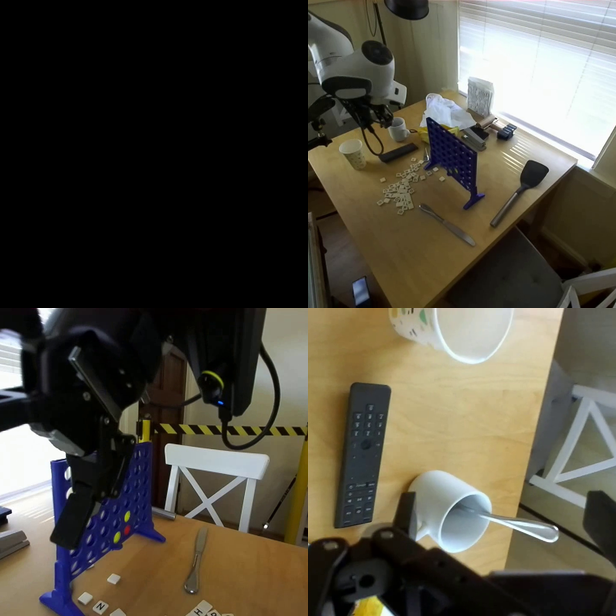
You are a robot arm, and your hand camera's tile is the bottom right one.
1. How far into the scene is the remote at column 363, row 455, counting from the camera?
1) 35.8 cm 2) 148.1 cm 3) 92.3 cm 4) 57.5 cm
1
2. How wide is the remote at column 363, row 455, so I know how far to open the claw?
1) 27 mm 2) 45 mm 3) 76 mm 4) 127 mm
2
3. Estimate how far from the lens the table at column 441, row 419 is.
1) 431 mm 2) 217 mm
1
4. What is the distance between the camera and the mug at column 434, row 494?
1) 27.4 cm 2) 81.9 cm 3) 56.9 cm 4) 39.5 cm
4
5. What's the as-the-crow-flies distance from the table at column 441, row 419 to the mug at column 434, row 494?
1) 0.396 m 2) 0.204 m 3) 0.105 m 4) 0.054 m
3
